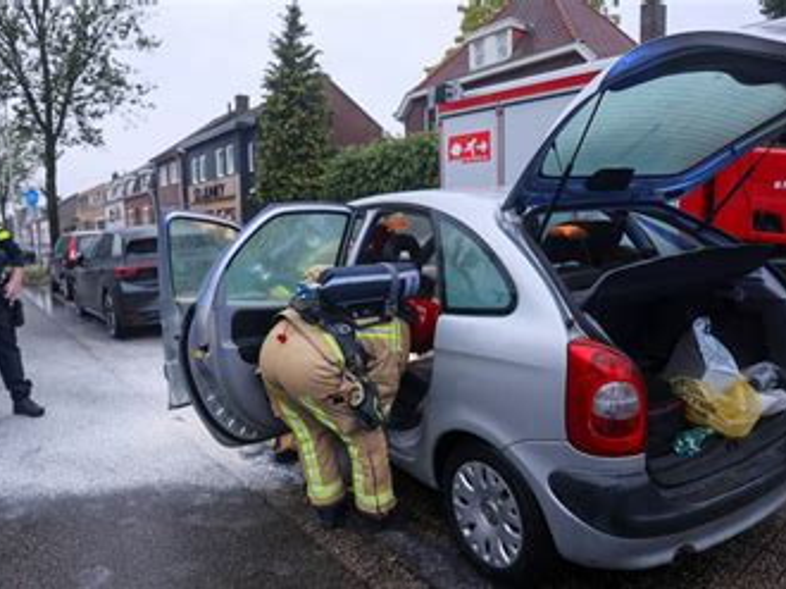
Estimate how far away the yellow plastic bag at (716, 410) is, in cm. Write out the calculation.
Edge pixels: (677, 397), (761, 398)
True size ≈ 32.9 cm
Size in the image = sqrt((761 - 677)^2 + (398 - 397)^2) = 84 px
Focal length ≈ 650 px
Depth = focal length * true size / size in the image = 650 * 32.9 / 84 = 254.6 cm
